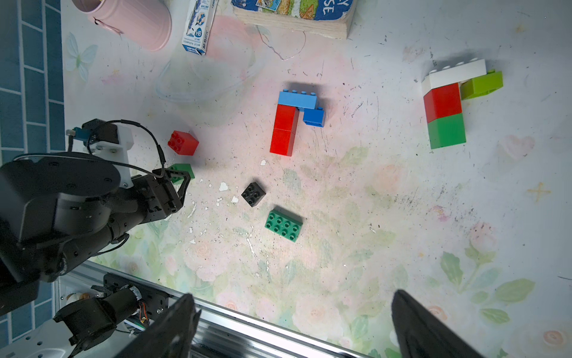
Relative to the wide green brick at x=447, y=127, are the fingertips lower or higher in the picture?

Lower.

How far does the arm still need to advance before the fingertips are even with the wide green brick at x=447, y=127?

0.22 meters.

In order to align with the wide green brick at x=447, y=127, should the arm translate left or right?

Right.

